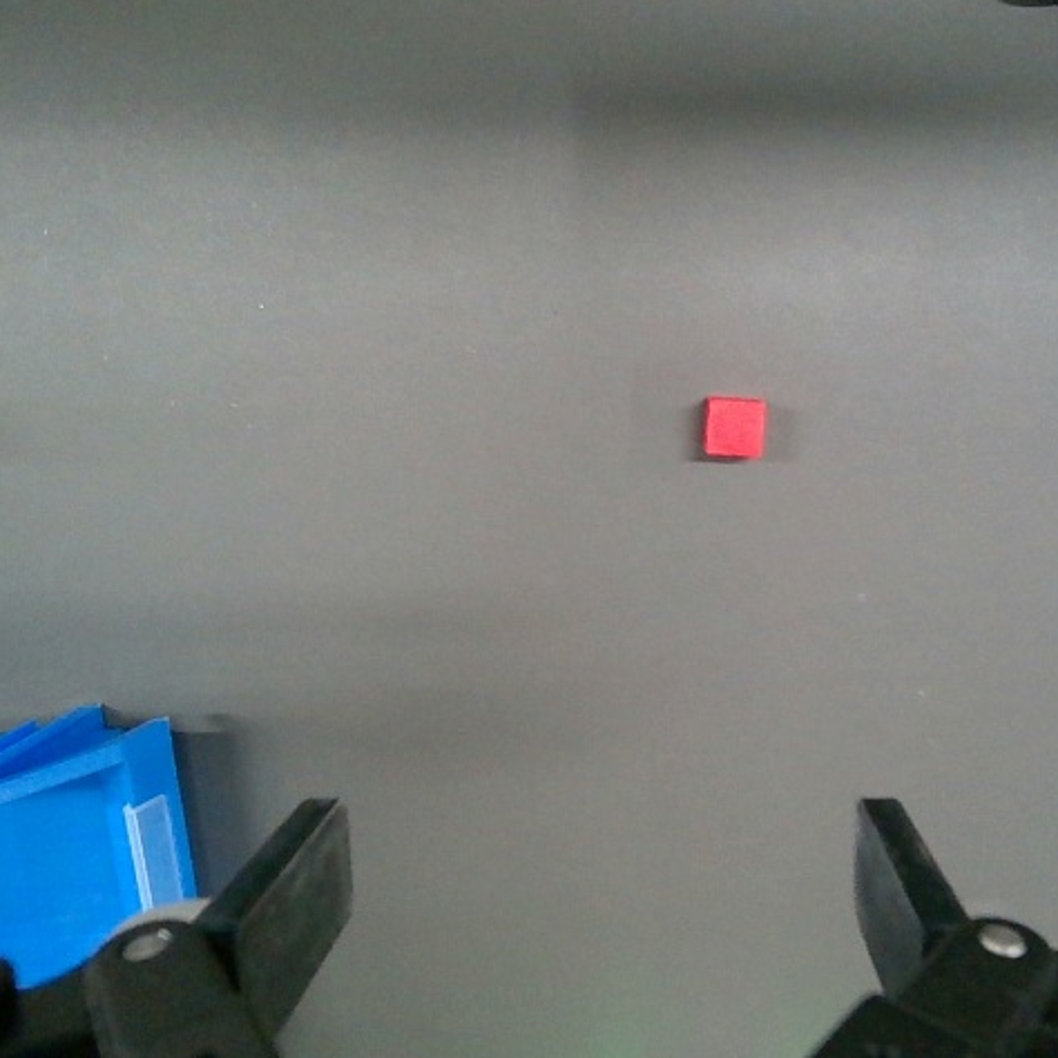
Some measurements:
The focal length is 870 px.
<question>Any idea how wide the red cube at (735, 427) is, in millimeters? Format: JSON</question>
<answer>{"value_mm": 39}</answer>
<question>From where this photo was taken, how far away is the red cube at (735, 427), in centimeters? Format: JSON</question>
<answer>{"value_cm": 56.6}</answer>
